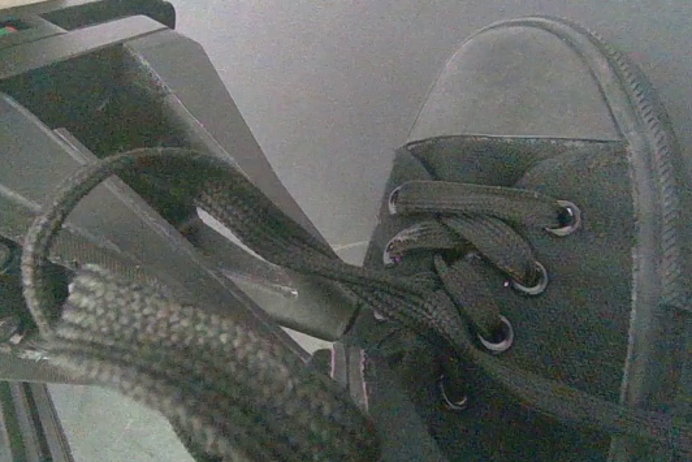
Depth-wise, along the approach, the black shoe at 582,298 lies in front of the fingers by 2.4cm.
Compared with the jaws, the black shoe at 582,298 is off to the right.
